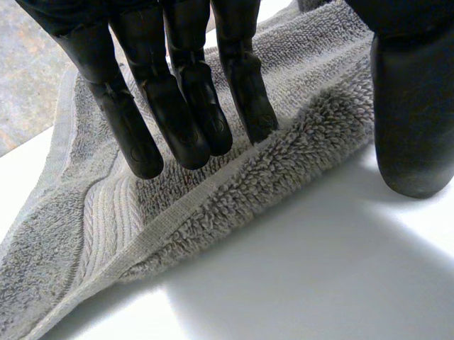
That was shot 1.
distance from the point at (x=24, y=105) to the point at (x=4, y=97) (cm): 3.5
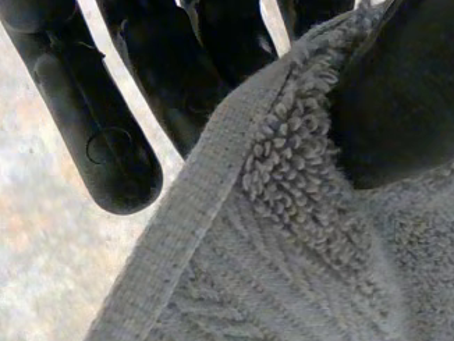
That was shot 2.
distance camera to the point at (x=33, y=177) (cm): 68.4
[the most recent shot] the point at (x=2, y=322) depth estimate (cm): 66.1
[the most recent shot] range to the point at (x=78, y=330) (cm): 66.8
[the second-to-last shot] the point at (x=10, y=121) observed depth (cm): 57.9
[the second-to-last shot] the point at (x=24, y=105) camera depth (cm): 57.7
